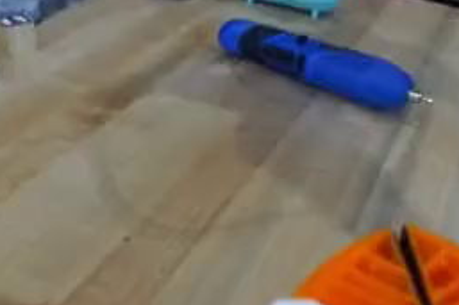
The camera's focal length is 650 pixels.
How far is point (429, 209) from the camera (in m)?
0.502
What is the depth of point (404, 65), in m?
0.721
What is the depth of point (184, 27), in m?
0.730
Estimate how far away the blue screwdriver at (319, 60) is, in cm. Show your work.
Actual size ≈ 4.2 cm
Endpoints: (311, 86), (325, 43)
Apparent size = sqrt((325 - 311)^2 + (86 - 43)^2) = 45 px
Distance = focal length * actual size / apparent size = 650 * 4.2 / 45 = 60.7 cm
